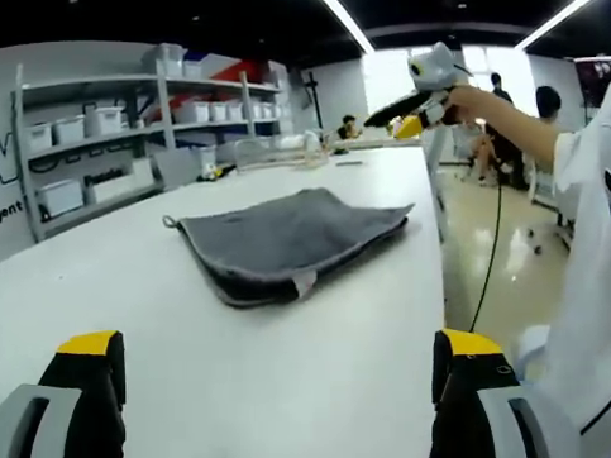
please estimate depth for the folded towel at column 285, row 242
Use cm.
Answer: 39.7
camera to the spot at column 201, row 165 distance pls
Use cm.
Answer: 289.2
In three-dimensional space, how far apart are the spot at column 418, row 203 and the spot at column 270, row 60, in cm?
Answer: 533.4
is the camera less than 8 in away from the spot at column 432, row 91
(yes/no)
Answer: No.
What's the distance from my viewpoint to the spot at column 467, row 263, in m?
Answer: 1.794
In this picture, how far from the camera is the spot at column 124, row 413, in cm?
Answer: 13.1
